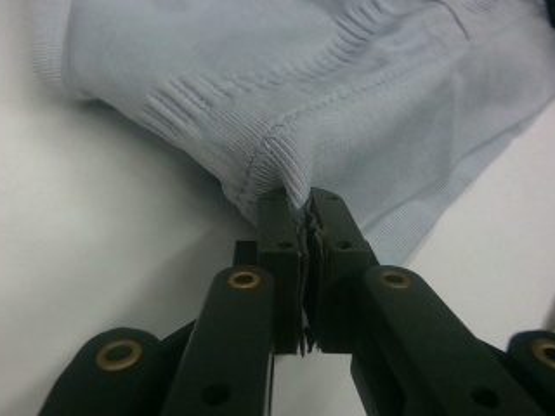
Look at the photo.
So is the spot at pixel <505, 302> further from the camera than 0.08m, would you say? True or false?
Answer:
true
